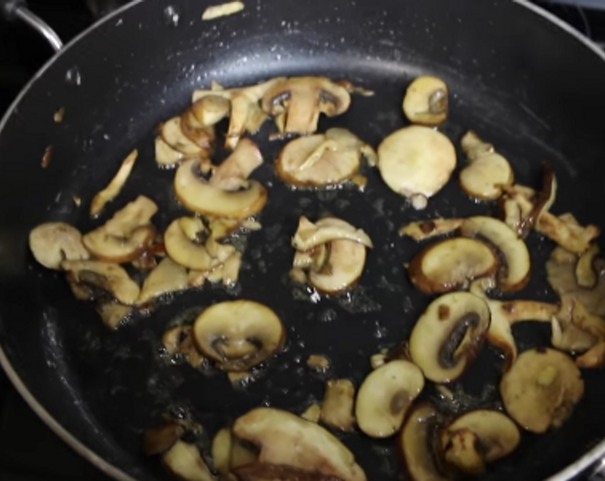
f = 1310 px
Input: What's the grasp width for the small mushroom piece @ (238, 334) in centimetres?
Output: Probably around 3.6 centimetres.
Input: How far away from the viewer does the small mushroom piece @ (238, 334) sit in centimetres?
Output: 52.6 centimetres, roughly.
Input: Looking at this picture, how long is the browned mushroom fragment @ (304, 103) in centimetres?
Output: It measures roughly 4.1 centimetres.
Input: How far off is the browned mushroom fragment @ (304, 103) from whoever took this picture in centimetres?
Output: That's 59.4 centimetres.
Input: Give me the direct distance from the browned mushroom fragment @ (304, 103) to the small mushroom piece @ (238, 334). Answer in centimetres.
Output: My estimate is 12.4 centimetres.
